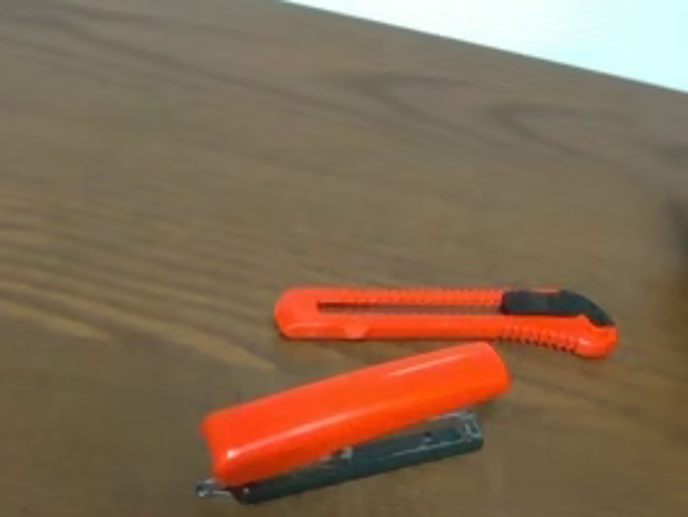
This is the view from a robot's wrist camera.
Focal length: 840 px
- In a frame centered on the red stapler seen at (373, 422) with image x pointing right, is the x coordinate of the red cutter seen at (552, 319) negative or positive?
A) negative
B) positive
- B
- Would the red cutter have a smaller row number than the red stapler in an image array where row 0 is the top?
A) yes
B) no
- A
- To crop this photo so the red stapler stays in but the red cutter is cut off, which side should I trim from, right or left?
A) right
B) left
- A
